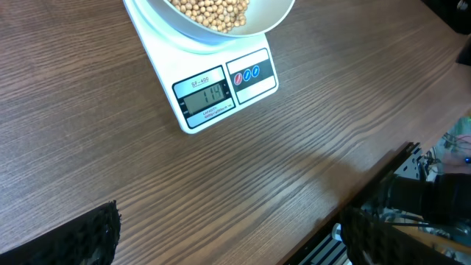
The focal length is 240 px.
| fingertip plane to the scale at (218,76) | 214 mm. |
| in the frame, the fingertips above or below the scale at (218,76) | Below. |
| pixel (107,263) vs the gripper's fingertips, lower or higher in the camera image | Lower. |
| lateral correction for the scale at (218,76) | Left. |
